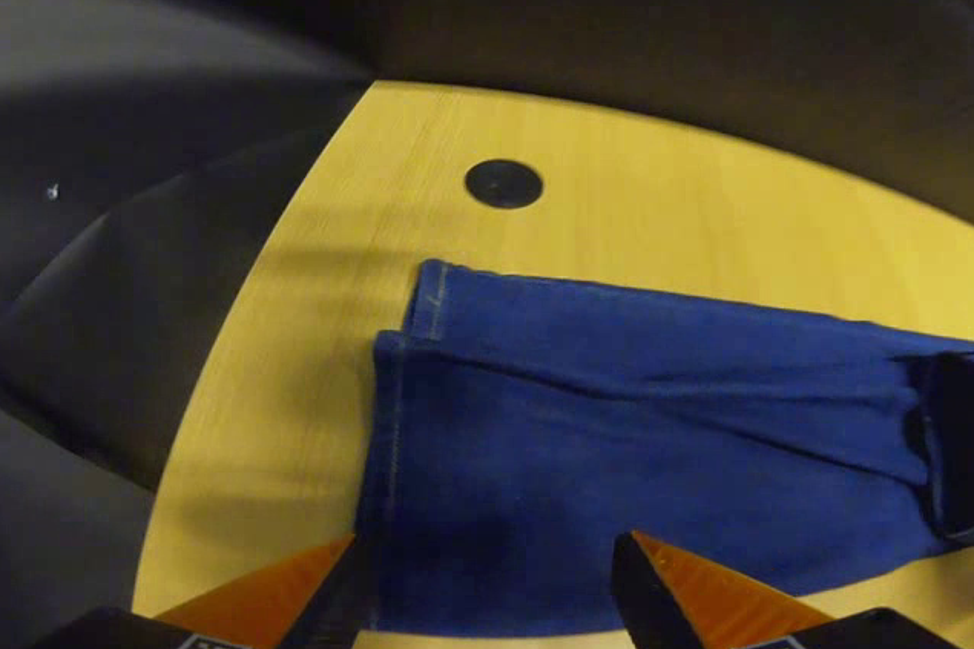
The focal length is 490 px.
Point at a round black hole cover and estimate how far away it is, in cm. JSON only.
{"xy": [505, 184], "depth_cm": 31.4}
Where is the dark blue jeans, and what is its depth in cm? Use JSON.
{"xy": [825, 448], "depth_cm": 24.1}
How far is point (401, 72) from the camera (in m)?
0.338
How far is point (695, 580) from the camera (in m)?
0.109
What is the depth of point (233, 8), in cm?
23.8
